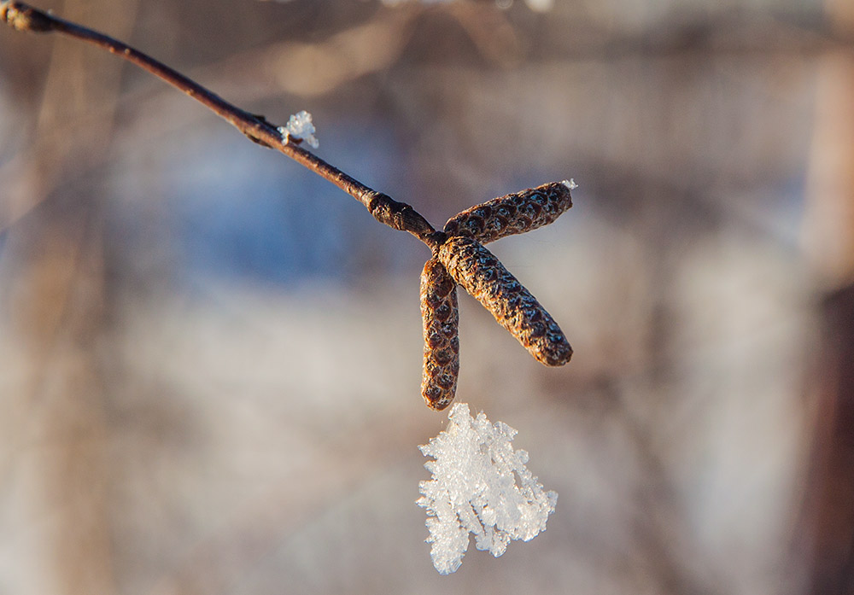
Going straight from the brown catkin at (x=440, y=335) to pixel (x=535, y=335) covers 14 mm.
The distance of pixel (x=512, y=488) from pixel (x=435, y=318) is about 53 mm.
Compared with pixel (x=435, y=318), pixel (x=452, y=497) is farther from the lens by 41 mm.
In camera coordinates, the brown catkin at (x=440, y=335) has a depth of 88 mm.
